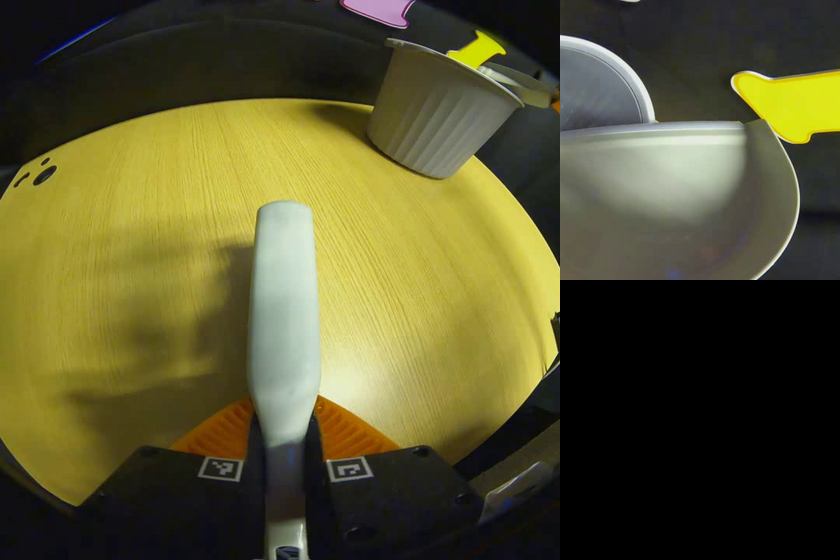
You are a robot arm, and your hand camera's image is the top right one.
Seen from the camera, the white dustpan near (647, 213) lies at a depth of 0.159 m.
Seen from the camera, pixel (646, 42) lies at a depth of 0.267 m.
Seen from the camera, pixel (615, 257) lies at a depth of 0.134 m.
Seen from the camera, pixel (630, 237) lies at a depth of 0.147 m.
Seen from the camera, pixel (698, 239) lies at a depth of 0.152 m.
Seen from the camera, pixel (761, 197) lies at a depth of 0.166 m.
